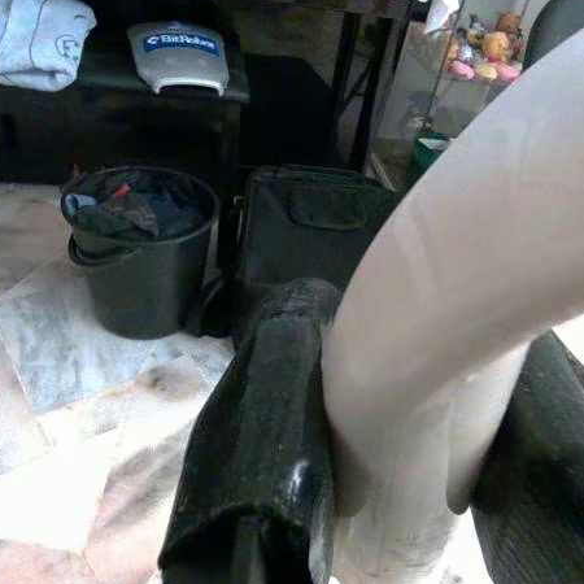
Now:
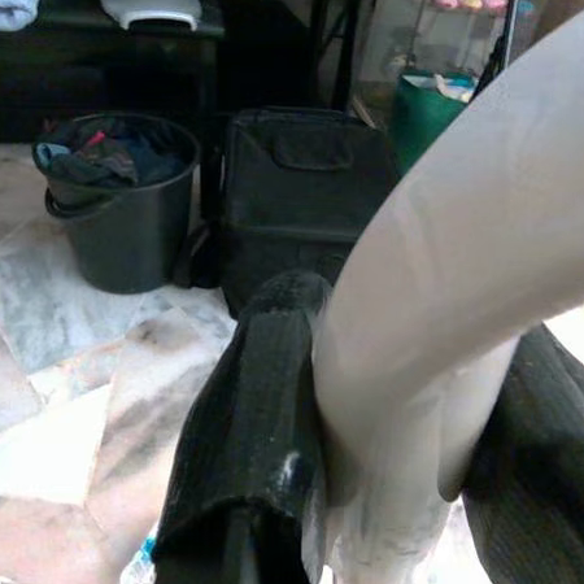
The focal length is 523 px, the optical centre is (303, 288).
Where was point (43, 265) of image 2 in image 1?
[61, 306]
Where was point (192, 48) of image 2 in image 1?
[218, 110]
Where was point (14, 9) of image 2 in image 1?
[56, 73]
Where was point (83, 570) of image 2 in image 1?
out of view
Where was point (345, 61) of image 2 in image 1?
[363, 124]
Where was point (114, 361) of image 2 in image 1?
[123, 406]
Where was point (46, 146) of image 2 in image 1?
[74, 196]
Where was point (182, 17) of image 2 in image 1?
[210, 84]
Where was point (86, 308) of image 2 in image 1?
[99, 351]
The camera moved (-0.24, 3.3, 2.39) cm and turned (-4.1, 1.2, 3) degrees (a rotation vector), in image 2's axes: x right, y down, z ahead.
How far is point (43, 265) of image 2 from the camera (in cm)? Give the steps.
In image 1: (61, 306)
Lens distortion: small
Corrected for the turn = (61, 306) rotated by (4.1, -1.2, -3) degrees = (48, 282)
Disparity in y = 282 - 265 = 17 px
Pixels from centre = 282 - 288 = -6 px
Depth = (focal length * move down - pixels from centre * move ahead) / disparity = (523 * 3.3 - (-6) * 2.39) / 17 = (1725.9 - (-14.34)) / 17 = 1740.24 / 17 = 102.4 cm
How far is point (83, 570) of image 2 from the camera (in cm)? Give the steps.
In image 1: out of view, so can't triangulate
Depth by eye: about 67.0 cm
